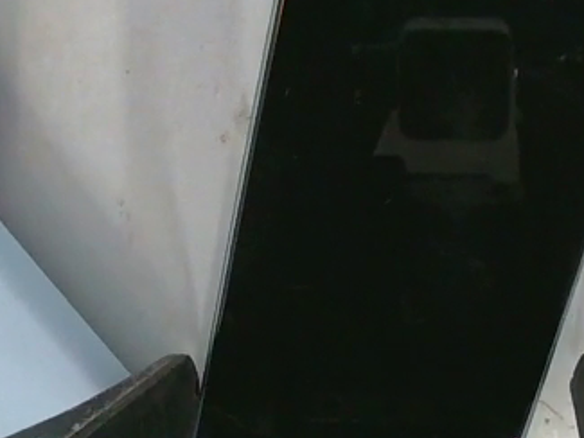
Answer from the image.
Straight-line range from the fingertips to the black phone near 462,38: 0.06 m.
